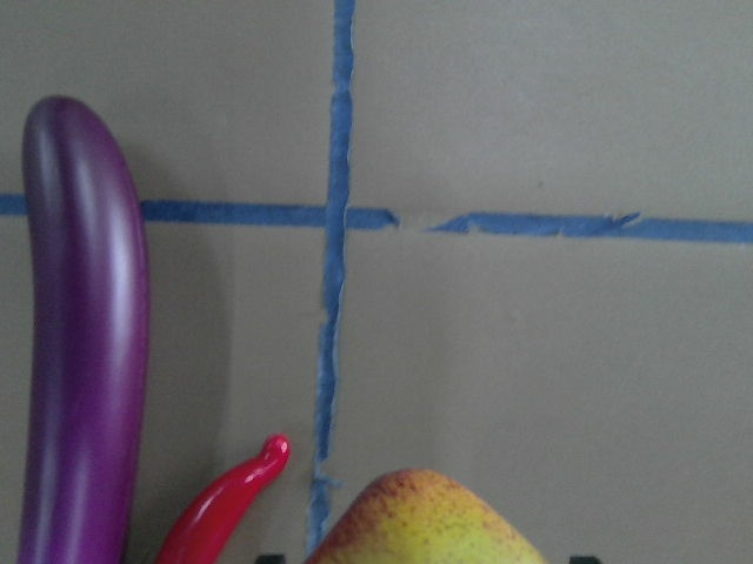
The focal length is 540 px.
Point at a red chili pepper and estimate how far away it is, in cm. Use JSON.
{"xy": [197, 539], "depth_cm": 21.8}
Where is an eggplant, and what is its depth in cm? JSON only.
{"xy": [90, 264], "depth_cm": 20.7}
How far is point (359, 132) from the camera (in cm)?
25.5
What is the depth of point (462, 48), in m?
0.261
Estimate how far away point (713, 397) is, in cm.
24.1
